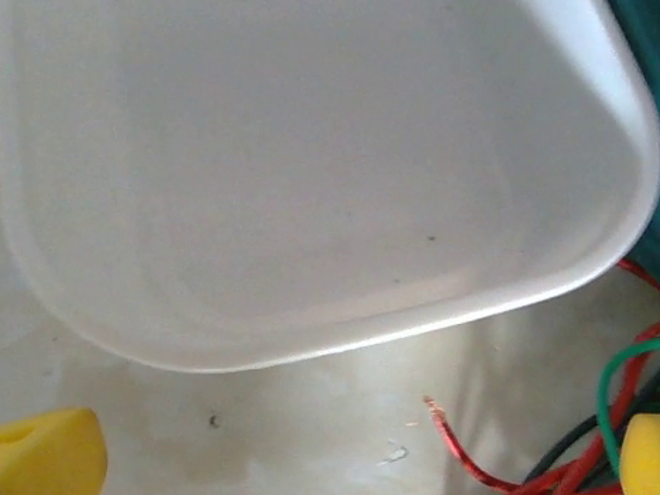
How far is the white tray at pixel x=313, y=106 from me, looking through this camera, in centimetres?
I'd say 21.2cm.
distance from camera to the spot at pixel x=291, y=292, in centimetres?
Estimated at 18.8cm.
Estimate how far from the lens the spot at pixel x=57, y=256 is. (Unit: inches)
I'd say 5.0in.
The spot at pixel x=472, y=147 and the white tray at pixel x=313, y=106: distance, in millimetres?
Just about 63mm.
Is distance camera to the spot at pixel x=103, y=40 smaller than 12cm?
no
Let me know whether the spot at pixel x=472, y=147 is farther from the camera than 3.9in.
yes
